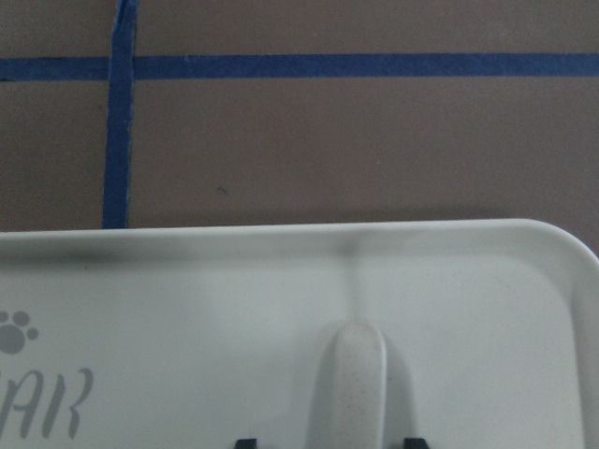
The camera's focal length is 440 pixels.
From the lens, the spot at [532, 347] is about 158 millimetres away.
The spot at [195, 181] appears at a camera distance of 168 millimetres.
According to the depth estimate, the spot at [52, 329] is 157 millimetres from the camera.
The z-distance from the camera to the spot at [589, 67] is 176 millimetres.
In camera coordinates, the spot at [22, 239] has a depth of 154 millimetres.
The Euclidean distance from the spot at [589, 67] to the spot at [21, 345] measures 244 millimetres.
